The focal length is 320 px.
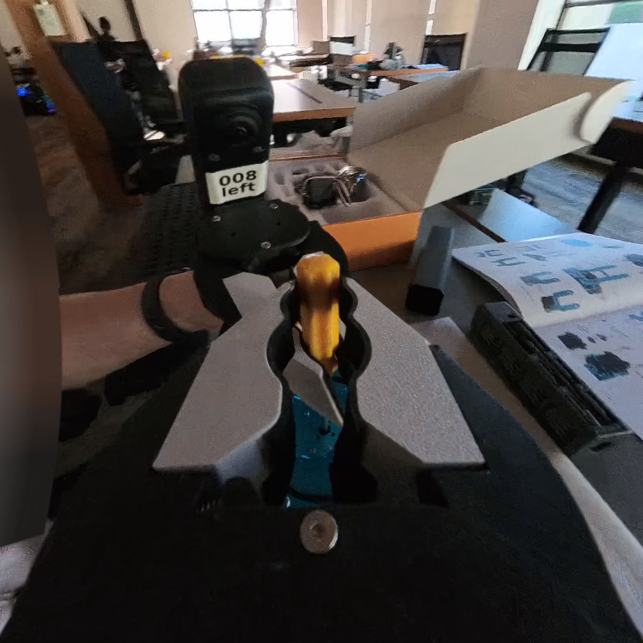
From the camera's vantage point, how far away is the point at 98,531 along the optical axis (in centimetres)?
5.5

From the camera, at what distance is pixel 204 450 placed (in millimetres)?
67

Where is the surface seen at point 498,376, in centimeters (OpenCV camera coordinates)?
(18.8, 5.8, 33.7)

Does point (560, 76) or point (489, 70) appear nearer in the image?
point (560, 76)

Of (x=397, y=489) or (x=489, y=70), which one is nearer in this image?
(x=397, y=489)

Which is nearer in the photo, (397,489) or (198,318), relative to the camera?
(397,489)

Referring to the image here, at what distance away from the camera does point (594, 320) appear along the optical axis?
0.392 meters

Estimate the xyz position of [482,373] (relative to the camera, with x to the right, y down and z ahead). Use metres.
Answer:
(0.174, 0.055, 0.342)

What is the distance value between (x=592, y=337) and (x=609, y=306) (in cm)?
7.4

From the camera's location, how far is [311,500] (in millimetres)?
184

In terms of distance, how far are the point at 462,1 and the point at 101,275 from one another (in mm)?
5481

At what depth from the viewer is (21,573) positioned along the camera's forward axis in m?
0.230

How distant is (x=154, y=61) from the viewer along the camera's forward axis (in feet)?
8.239

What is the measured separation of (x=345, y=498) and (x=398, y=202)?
18.14 inches

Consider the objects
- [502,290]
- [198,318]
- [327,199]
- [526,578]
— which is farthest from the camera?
[327,199]

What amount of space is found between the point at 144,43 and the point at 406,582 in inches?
140.69

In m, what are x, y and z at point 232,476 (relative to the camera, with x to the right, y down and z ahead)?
(-0.018, 0.031, 0.065)

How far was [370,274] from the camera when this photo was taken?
0.489 m

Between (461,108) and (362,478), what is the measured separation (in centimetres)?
81.7

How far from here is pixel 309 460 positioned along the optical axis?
0.195 meters

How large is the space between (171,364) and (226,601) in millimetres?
328

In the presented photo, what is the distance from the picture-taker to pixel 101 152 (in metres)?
2.152

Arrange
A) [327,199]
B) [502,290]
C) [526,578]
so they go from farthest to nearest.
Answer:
[327,199], [502,290], [526,578]
